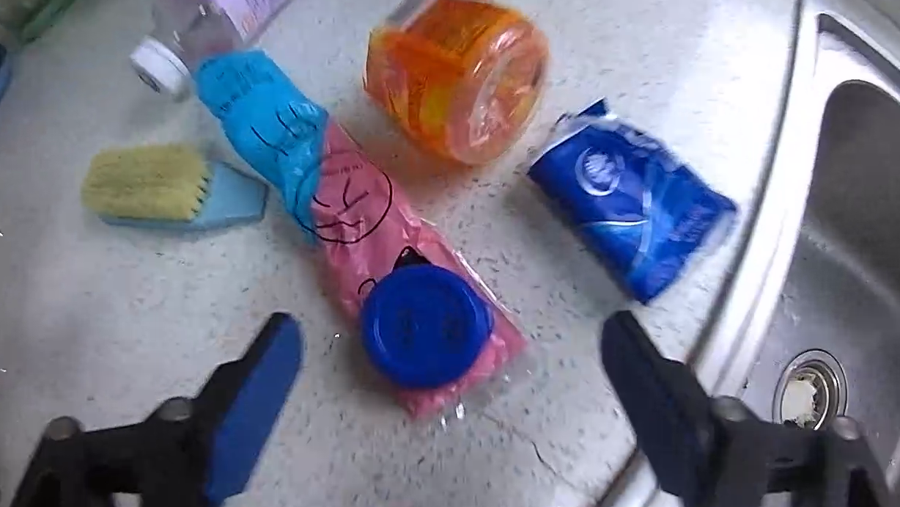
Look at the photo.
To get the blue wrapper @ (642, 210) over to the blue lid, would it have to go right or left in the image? left
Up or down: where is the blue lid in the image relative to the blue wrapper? down
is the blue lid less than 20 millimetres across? No.
